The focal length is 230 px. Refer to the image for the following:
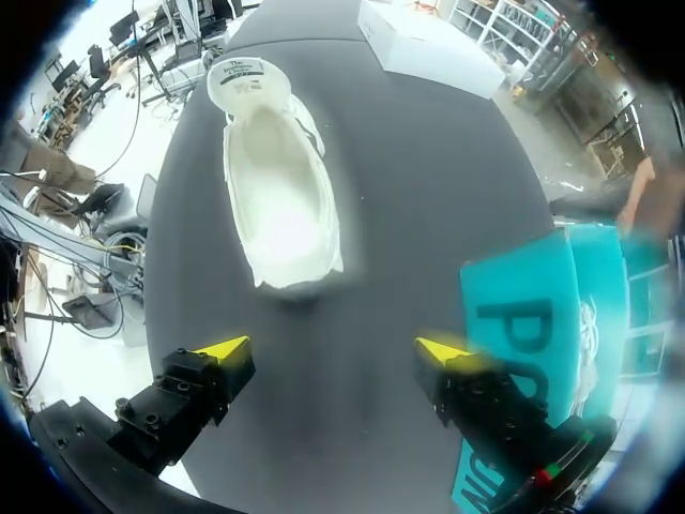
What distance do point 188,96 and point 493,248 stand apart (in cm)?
214.0

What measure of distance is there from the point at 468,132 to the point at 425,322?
341 mm

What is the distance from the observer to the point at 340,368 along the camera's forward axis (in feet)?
0.709

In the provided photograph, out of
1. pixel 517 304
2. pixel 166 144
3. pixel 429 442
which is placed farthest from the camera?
pixel 166 144

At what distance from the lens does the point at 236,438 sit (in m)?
0.186

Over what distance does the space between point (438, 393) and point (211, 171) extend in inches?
12.76

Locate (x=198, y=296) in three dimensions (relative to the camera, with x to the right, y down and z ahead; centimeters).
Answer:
(-15.4, 4.1, 22.0)

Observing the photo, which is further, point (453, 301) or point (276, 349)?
point (453, 301)

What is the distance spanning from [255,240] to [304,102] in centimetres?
26.6

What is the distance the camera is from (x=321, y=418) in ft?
0.663

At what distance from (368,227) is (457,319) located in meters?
0.154

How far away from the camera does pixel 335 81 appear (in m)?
0.308

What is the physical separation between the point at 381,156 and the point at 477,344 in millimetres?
262

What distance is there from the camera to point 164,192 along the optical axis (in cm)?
24.4

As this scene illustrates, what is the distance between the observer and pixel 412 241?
251mm

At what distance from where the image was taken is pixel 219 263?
0.230 meters

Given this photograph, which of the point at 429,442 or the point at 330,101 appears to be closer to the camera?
the point at 429,442

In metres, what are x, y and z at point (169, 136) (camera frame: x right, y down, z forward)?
(-1.202, -0.897, 1.127)

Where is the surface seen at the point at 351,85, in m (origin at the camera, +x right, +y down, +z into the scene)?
(0.029, -0.307, 0.309)

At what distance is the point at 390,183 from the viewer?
26.6 cm

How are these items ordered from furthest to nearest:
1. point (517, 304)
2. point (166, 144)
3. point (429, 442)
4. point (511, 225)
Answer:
1. point (166, 144)
2. point (511, 225)
3. point (429, 442)
4. point (517, 304)

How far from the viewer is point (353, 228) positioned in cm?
24.9

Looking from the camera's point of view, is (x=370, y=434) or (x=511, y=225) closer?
(x=370, y=434)
